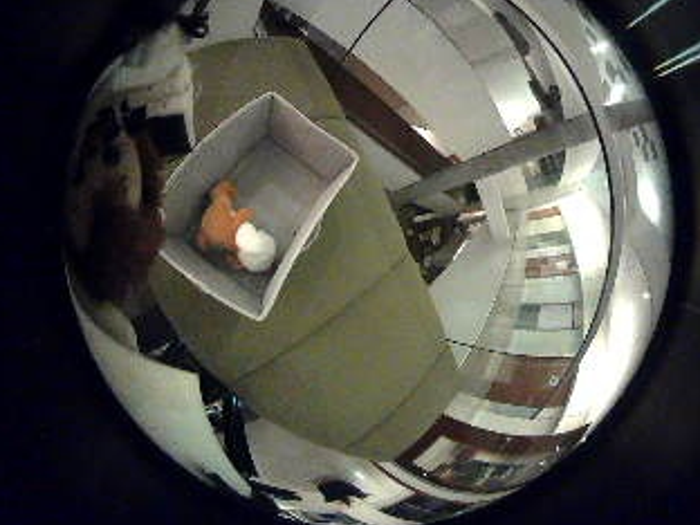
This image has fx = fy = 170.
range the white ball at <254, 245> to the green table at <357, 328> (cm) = 38.0
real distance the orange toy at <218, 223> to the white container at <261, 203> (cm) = 13.6
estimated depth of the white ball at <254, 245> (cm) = 28.5
